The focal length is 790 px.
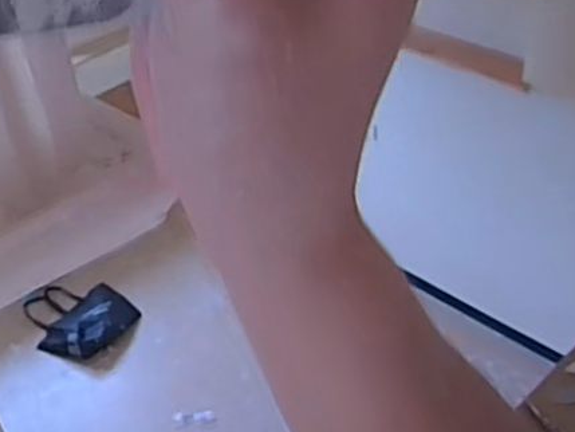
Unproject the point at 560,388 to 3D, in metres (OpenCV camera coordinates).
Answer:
(0.582, 0.369, 1.687)

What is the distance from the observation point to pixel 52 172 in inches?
9.50

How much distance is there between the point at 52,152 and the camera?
238mm

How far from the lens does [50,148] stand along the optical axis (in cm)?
23.6

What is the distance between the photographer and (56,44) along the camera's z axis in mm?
225

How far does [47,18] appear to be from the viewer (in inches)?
6.79

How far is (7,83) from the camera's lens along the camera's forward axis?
220mm

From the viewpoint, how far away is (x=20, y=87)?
223 mm

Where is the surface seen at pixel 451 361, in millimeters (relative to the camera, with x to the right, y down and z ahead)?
(61, 54, 293)

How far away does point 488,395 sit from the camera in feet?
1.029

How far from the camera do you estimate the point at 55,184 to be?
0.803ft

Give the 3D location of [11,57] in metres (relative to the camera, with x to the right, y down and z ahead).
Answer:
(-0.076, -0.043, 0.217)

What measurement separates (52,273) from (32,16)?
0.312 ft
